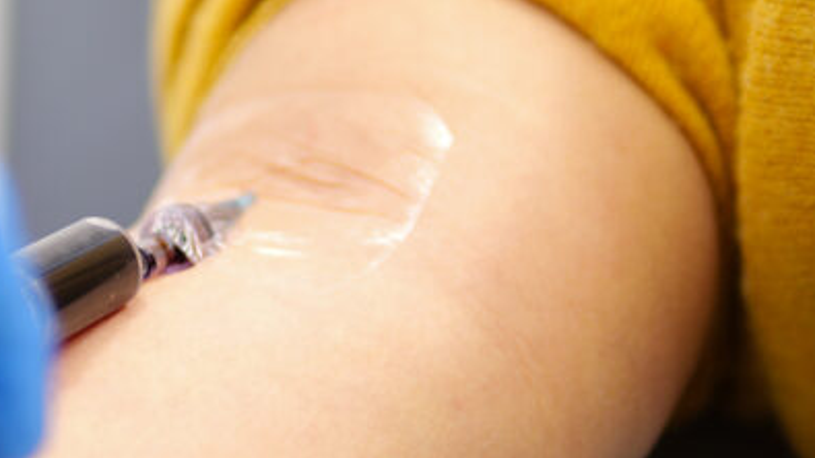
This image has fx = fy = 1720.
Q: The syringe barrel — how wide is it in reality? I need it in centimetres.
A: 1.8
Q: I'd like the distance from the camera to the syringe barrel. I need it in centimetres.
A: 30.6
